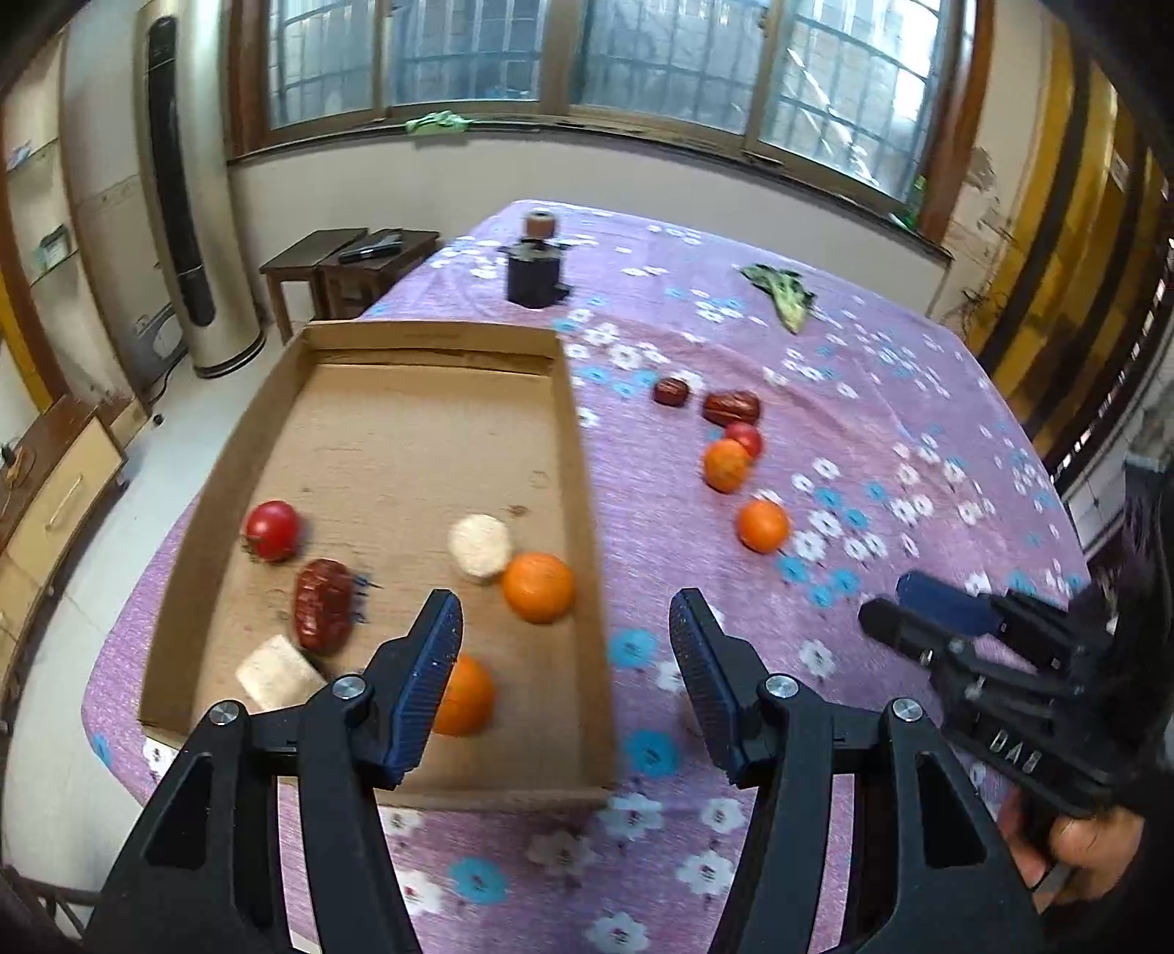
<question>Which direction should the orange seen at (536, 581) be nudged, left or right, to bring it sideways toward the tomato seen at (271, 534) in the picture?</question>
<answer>left</answer>
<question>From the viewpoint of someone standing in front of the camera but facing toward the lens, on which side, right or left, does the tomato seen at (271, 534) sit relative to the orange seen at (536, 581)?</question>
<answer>right</answer>
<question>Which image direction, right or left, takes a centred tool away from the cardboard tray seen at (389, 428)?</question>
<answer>right</answer>
